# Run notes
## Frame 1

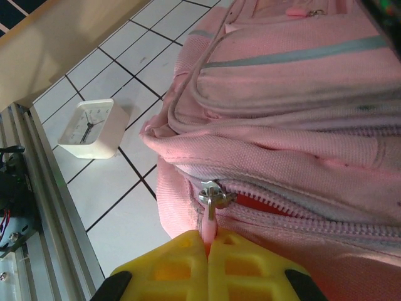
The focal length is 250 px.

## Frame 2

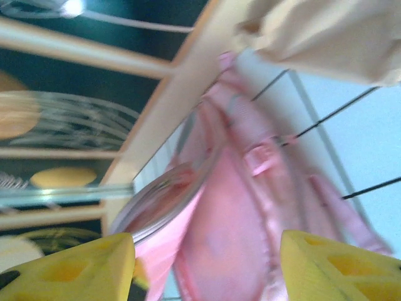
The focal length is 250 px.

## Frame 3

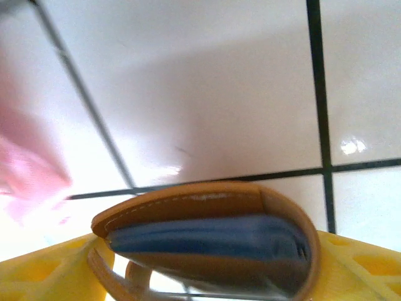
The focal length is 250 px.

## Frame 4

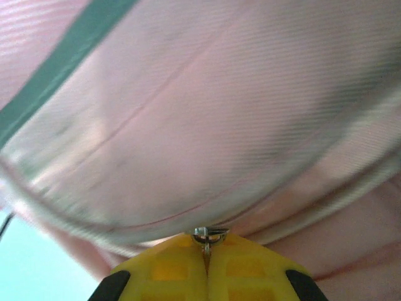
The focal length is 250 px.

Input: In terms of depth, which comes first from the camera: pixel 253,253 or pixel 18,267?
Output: pixel 253,253
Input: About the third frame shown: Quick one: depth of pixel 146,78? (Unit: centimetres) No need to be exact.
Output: 10 cm
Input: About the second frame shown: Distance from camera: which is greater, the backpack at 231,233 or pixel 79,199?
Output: pixel 79,199
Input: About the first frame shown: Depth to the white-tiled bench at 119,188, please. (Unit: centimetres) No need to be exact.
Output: 33 cm
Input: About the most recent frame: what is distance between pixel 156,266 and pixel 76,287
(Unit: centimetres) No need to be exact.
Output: 14 cm
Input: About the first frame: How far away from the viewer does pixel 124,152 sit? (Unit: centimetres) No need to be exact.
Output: 36 cm
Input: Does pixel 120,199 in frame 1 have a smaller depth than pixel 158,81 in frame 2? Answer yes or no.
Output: yes
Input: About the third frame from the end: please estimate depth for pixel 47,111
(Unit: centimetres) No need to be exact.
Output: 48 cm
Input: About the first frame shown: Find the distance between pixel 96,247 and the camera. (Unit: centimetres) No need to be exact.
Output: 30 cm
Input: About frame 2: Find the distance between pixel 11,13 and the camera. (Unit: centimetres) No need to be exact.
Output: 30 cm
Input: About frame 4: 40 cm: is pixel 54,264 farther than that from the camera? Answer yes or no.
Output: no
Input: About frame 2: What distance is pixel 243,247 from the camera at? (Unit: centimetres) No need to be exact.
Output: 34 cm
